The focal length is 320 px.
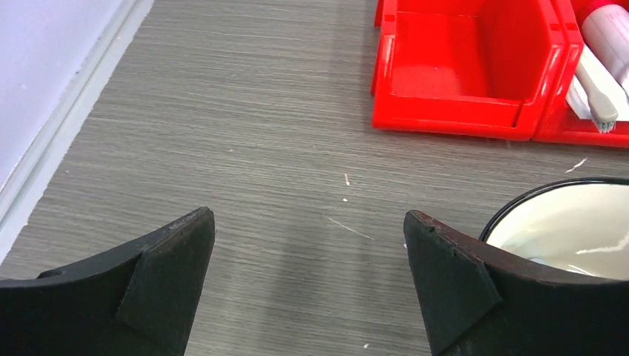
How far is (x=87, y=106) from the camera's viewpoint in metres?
0.299

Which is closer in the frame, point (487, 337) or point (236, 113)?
point (487, 337)

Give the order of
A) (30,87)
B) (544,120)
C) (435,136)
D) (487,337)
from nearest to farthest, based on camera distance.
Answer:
1. (487,337)
2. (544,120)
3. (435,136)
4. (30,87)

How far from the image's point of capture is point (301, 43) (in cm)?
32.6

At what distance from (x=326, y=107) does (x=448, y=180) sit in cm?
12.1

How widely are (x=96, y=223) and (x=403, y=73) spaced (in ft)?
0.960

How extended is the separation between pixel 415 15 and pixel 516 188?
0.684 feet

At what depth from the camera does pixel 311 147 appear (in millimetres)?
271

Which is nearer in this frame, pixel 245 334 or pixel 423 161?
pixel 245 334

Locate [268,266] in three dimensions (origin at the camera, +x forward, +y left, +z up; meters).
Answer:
(0.228, 0.032, -0.062)

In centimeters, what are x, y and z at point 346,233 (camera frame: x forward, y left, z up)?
(23.7, -2.4, -4.0)

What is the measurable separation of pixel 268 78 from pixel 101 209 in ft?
0.596

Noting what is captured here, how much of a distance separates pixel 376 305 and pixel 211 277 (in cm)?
11.6

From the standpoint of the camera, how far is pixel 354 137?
10.80 inches

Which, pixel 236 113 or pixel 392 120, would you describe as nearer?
pixel 392 120

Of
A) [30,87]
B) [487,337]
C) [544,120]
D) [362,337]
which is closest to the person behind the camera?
[487,337]

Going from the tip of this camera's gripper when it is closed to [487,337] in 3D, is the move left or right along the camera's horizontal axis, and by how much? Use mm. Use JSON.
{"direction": "right", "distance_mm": 46}

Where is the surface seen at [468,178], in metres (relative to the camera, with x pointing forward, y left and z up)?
(0.254, -0.123, 0.001)

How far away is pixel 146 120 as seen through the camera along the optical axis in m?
0.288

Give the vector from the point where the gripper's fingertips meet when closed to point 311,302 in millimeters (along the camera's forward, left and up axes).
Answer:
(67, -1, -65)

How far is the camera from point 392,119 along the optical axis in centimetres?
24.3

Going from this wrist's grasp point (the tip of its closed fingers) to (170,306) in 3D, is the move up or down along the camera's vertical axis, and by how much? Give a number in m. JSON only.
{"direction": "down", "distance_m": 0.024}

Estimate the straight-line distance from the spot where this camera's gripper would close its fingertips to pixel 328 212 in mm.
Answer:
97

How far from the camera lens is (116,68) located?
1.045 feet

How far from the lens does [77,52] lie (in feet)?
1.150

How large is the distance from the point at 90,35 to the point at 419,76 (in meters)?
0.365

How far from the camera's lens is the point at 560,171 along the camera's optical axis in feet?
0.835
